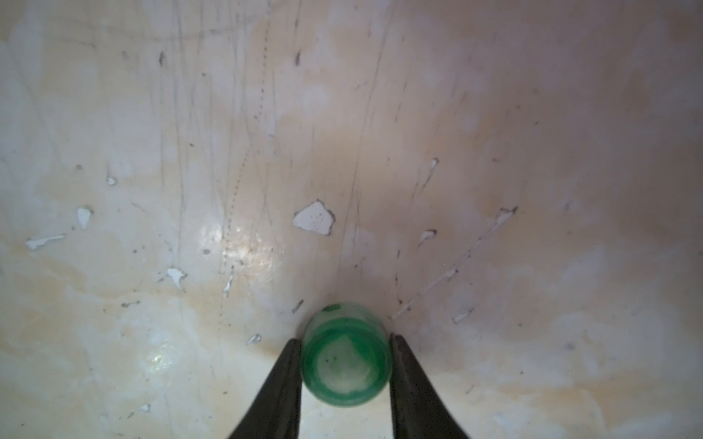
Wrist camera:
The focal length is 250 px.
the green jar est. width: 1.2 inches
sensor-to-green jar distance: 3.3 inches
